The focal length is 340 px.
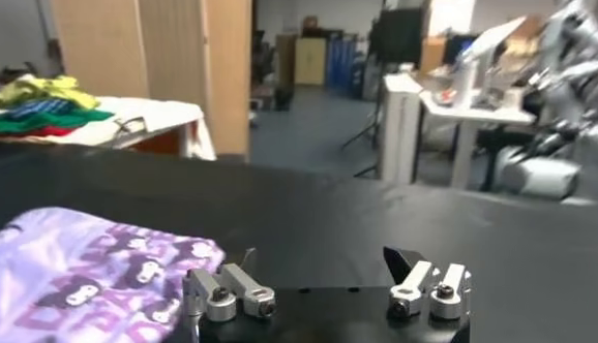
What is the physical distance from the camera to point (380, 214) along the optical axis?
21.29 inches

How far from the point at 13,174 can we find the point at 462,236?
74.8 centimetres

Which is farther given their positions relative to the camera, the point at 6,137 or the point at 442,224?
the point at 6,137

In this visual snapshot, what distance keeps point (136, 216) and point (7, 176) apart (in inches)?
11.40

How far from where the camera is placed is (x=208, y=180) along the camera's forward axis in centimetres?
63.0

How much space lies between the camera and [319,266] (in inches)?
15.88

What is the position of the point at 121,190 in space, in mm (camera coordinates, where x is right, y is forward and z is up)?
(-290, 565, -31)

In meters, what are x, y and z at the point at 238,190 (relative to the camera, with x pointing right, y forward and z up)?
(-0.104, 0.593, -0.033)

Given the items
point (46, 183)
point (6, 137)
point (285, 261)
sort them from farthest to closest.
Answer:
point (6, 137), point (46, 183), point (285, 261)

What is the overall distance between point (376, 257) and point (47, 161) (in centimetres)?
64.1

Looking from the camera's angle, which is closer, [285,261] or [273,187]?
[285,261]

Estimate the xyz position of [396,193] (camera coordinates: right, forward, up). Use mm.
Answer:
(179, 622, -41)

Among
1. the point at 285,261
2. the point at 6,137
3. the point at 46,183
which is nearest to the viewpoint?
the point at 285,261

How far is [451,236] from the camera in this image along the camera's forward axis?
492 millimetres

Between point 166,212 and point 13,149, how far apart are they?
0.47 m

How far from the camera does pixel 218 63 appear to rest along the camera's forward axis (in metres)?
2.77

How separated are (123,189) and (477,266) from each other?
1.774 feet

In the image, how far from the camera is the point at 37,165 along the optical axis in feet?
2.12

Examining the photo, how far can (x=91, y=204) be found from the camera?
515mm

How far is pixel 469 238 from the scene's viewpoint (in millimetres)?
488

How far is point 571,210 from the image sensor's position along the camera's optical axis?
59.5cm

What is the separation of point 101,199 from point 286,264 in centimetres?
32.1
